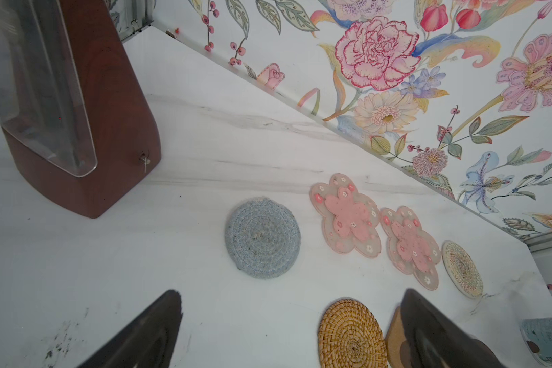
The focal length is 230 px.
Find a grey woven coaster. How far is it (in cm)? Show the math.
Position in the image: (261, 232)
Endpoints: (226, 244), (299, 233)
Apparent size = √((299 − 226)² + (244 − 233)²) = 74 px
Actual size ≈ 10.7 cm
Depth = focal length × actual size ÷ apparent size = 230 × 10.7 ÷ 74 = 33.3 cm
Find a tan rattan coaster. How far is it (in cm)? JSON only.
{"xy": [352, 342], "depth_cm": 29.5}
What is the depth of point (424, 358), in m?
0.08
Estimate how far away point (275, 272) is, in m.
0.30
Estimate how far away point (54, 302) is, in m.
0.20
